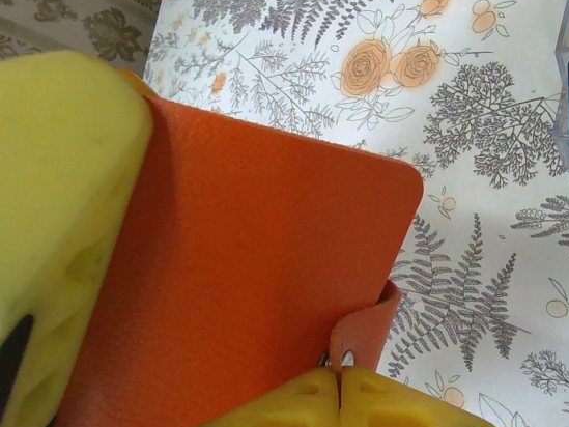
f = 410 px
The gap between the jaw tips and the card holder at (249,297) is about 3.3 cm.
